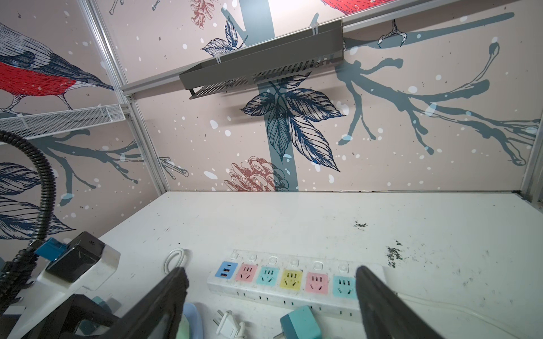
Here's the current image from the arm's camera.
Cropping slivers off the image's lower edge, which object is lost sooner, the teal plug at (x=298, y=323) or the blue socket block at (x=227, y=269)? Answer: The teal plug
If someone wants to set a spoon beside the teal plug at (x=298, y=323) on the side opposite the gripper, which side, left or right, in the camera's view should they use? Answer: Right
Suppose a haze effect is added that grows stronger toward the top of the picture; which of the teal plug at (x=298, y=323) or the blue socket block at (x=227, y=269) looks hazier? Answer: The blue socket block
